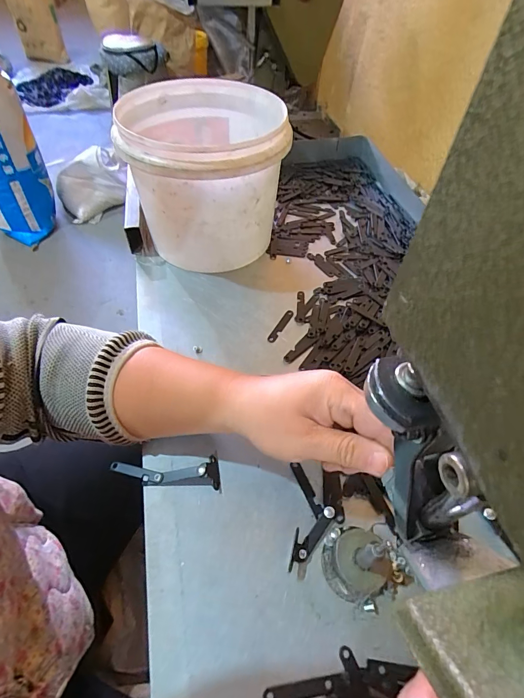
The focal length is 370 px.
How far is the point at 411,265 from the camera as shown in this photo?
3.34 inches

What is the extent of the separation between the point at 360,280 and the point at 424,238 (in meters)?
0.393

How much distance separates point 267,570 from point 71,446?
383mm

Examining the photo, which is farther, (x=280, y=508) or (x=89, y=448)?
(x=89, y=448)

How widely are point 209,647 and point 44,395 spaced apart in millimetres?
219

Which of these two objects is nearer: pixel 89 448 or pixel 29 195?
pixel 89 448

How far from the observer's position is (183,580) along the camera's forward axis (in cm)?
26.4

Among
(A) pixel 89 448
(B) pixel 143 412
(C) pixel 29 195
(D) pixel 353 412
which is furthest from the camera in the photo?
(C) pixel 29 195

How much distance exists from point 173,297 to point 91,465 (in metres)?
0.292

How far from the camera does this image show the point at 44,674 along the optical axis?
262mm

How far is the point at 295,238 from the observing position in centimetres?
51.1

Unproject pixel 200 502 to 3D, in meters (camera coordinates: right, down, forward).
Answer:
(-0.050, 0.124, 0.296)

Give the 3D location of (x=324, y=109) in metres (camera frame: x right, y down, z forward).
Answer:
(0.415, -1.606, 2.460)

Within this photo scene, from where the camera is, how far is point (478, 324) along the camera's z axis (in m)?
0.068

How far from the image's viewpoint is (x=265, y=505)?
295 mm

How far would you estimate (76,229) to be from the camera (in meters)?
1.752

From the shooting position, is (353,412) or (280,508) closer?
(353,412)

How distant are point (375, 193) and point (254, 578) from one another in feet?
1.767

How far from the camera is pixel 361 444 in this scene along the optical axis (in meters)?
0.224

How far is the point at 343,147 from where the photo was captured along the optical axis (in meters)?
0.628

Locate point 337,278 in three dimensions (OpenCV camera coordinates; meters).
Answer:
(0.096, -0.089, 0.465)

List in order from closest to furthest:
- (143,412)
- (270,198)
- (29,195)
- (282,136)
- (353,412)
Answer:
1. (353,412)
2. (143,412)
3. (282,136)
4. (270,198)
5. (29,195)

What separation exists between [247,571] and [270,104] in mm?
487
